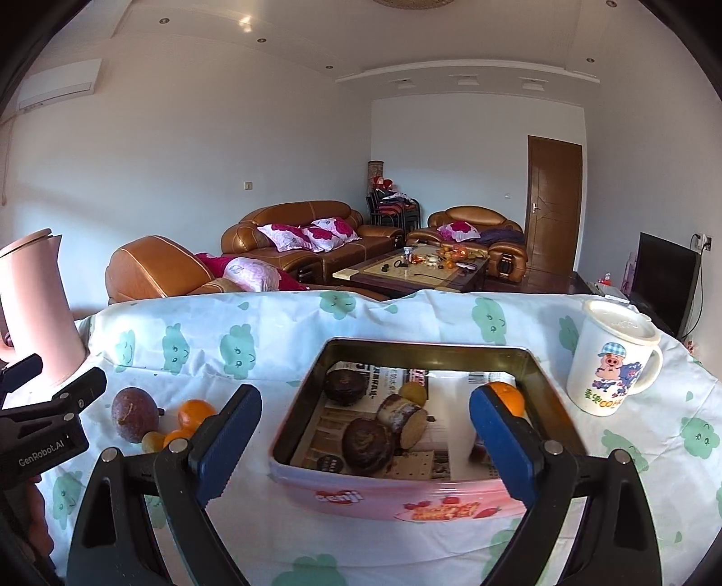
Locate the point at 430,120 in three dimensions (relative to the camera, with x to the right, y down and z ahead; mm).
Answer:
(1070, -3041, 3586)

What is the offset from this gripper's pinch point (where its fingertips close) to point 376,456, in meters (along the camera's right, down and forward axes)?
(0.007, 0.058, 0.032)

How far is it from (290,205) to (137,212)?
166.7 cm

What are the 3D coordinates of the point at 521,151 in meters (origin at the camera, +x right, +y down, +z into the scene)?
(2.369, -2.383, 3.156)

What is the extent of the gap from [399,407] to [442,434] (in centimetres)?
5.0

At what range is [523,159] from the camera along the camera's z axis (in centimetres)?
319.2

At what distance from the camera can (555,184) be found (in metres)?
3.093

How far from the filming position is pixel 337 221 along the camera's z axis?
310.8cm

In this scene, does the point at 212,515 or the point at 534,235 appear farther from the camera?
the point at 534,235

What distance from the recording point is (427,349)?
25.5 cm

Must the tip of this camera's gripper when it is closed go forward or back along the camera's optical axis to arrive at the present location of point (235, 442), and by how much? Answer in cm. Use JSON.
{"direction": "back", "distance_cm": 5.0}

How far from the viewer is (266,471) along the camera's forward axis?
0.170 metres

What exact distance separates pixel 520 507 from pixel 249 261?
1.476m

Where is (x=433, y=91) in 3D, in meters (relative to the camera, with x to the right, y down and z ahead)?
(1.116, -3.489, 3.293)

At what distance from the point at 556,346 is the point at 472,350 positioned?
13.3cm

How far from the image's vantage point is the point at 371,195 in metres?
4.068

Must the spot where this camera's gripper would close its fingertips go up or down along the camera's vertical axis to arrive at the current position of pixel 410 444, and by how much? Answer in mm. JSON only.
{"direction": "down", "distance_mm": 65}

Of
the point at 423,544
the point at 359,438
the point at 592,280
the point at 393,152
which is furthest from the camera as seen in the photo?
the point at 393,152

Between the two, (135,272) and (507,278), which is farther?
(507,278)

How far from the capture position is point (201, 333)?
0.930ft

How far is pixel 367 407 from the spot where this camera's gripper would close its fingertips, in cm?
11.9

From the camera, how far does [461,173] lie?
12.195ft

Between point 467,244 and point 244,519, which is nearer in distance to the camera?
point 244,519

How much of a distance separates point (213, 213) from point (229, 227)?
0.237m

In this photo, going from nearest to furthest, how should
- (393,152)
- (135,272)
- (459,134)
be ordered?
(135,272) < (459,134) < (393,152)

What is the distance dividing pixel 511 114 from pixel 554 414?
4.644m

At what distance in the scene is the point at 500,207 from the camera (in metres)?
3.634
